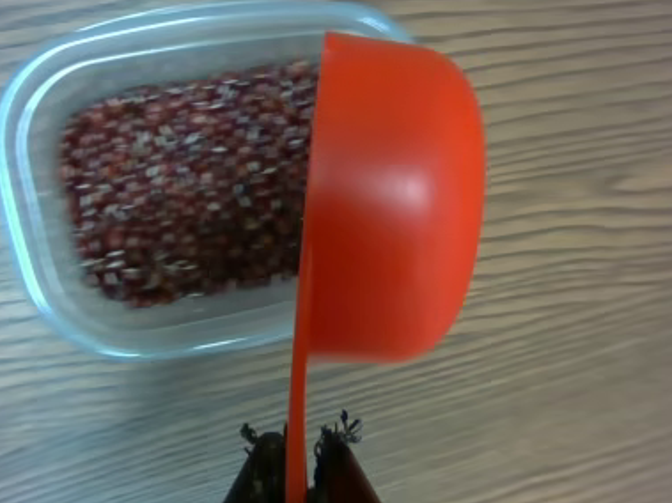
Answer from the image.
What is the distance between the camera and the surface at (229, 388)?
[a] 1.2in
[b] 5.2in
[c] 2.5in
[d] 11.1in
[d]
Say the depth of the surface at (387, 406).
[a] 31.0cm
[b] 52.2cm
[a]
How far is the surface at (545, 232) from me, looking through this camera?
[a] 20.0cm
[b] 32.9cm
[b]
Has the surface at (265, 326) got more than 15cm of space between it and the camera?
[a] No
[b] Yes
[b]
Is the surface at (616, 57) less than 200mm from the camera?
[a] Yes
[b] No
[b]
